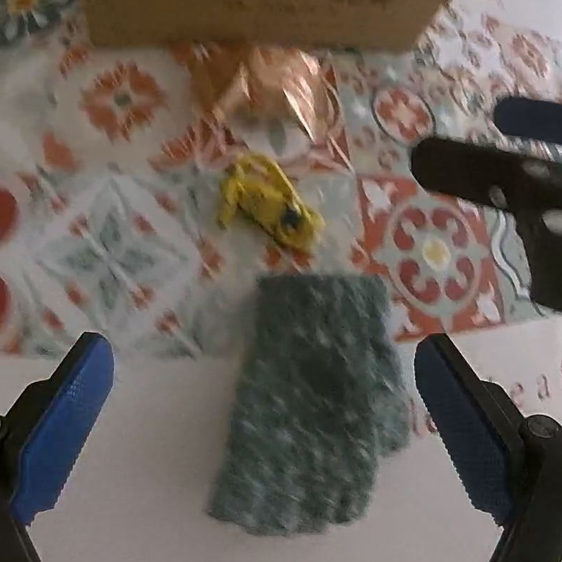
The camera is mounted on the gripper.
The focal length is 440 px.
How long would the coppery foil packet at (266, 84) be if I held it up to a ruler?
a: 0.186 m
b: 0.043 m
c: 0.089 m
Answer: c: 0.089 m
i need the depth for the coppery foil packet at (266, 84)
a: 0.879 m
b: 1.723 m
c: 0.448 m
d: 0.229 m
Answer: d: 0.229 m
